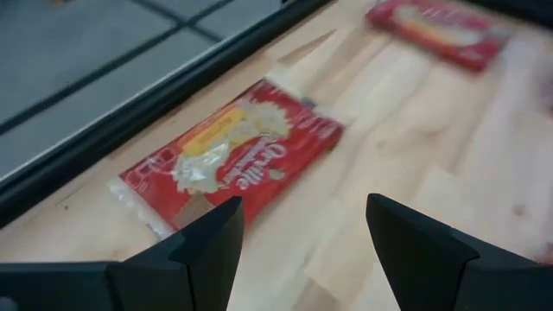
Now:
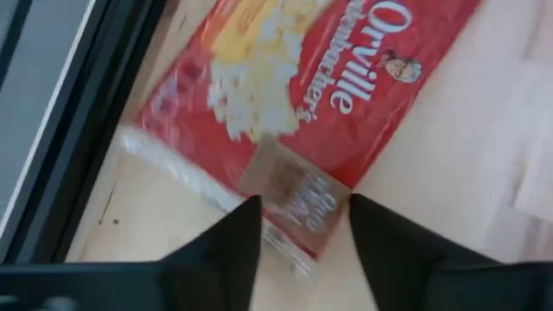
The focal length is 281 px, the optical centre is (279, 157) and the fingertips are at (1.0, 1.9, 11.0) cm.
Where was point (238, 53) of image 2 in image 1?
[196, 152]
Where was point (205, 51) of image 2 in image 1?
[178, 148]
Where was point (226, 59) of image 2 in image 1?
[188, 154]
